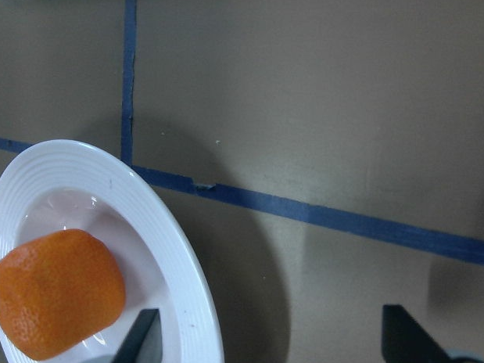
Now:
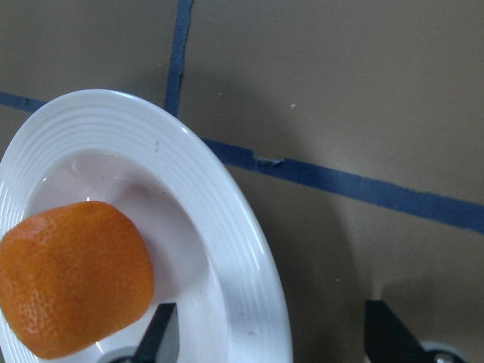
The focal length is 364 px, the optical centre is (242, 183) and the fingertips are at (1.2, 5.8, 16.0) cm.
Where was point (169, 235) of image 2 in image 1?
[134, 251]
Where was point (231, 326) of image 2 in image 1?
[179, 321]
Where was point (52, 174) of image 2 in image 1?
[33, 208]
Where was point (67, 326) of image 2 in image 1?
[51, 333]
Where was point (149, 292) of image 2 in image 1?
[121, 299]
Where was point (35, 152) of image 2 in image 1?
[18, 191]
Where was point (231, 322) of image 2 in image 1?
[179, 318]
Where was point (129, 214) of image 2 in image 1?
[99, 236]
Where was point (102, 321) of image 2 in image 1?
[79, 326]
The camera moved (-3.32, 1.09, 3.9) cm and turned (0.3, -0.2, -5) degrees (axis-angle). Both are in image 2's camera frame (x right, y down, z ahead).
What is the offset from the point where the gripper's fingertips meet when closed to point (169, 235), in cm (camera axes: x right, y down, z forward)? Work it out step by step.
In image 1: (134, 251)
Lens distortion: small
Corrected for the turn = (134, 251) rotated by (-0.3, 0.2, 5) degrees = (130, 243)
Shift in x = 130 - 169 = -39 px
Pixels from centre = 130 - 242 = -112 px
Depth = (focal length · move right - pixels from centre · move ahead) / shift = (364 · (-3.32) - (-112) · 3.9) / (-39) = (-1208.48 - (-436.8)) / (-39) = -771.68 / (-39) = 19.8 cm
Right of the camera = (x - centre x) · depth / focal length = (169 - 242) · 19.8 / 364 = -4.0 cm
Down from the camera = (y - centre y) · depth / focal length = (235 - 183) · 19.8 / 364 = 2.8 cm
From the fingertips = (right, down, depth) - fingertips = (-4.0, 2.8, 19.8) - (1.2, 5.8, 16.0) = (-5.2, -3.0, 3.8) cm
Between the fingers? no
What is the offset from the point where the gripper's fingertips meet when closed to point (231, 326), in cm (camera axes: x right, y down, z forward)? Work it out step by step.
In image 1: (179, 321)
Lens distortion: small
Corrected for the turn = (179, 321) rotated by (-0.3, 0.2, 5) degrees = (168, 317)
Shift in x = 168 - 231 = -63 px
Pixels from centre = 168 - 242 = -74 px
Depth = (focal length · move right - pixels from centre · move ahead) / shift = (364 · (-3.32) - (-74) · 3.9) / (-63) = (-1208.48 - (-288.6)) / (-63) = -919.88 / (-63) = 14.6 cm
Right of the camera = (x - centre x) · depth / focal length = (231 - 242) · 14.6 / 364 = -0.4 cm
Down from the camera = (y - centre y) · depth / focal length = (326 - 183) · 14.6 / 364 = 5.7 cm
From the fingertips = (right, down, depth) - fingertips = (-0.4, 5.7, 14.6) - (1.2, 5.8, 16.0) = (-1.6, -0.1, -1.4) cm
Between the fingers? yes
